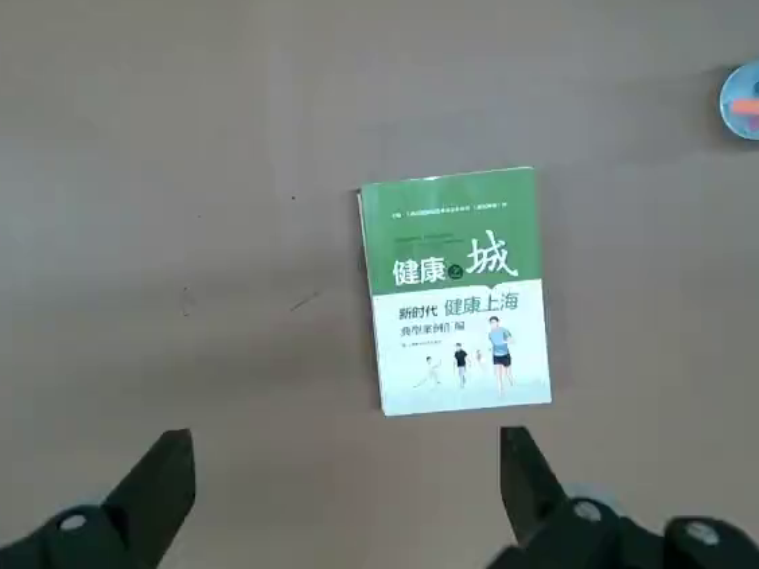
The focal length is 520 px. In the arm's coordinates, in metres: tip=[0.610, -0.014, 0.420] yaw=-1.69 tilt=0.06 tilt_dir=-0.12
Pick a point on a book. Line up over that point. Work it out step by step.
Book: pixel (451, 242)
Going straight down, the gripper lands at: (372, 280)
Offset right in the picture ≈ 0.078 m
Offset up in the picture ≈ 0.038 m
Picture right, in the arm's axes = (cos(yaw), sin(yaw)) = (cos(-1.69), sin(-1.69)) = (-0.119, -0.993)
Picture up, in the arm's axes = (-sin(yaw), cos(yaw)) = (0.993, -0.119)
Move = offset right × picture right + offset up × picture up = 0.078 × (-0.119, -0.993) + 0.038 × (0.993, -0.119) = (0.028, -0.082) m
Target = tip + move = (0.610, -0.014) + (0.028, -0.082) = (0.638, -0.096) m
Distance to move = √(0.028² + (-0.082)²) = 0.087 m
Already lined up (within 0.02 m)? 0.087 ≥ 0.02, so no
